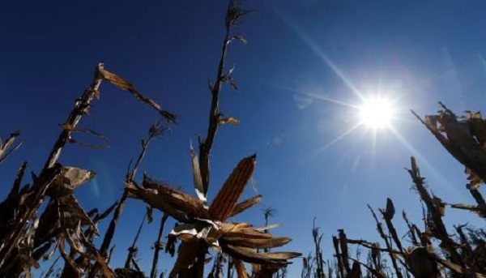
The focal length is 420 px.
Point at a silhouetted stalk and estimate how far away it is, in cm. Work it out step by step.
Position in the image: (434, 215)
Opposite edges: (411, 158), (461, 266)
Apparent size = √((461 − 411)² + (266 − 158)²) = 119 px
Physical size ≈ 47.0 cm
Depth = focal length × physical size / apparent size = 420 × 47.0 / 119 = 165.9 cm
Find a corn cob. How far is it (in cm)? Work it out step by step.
Position in the image: (232, 189)
Opposite edges: (214, 219), (253, 155)
Apparent size = √((253 − 214)² + (219 − 155)²) = 75 px
Physical size ≈ 18.3 cm
Depth = focal length × physical size / apparent size = 420 × 18.3 / 75 = 102.5 cm
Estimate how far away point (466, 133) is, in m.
1.212
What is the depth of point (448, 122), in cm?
128.4
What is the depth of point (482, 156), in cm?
108.4
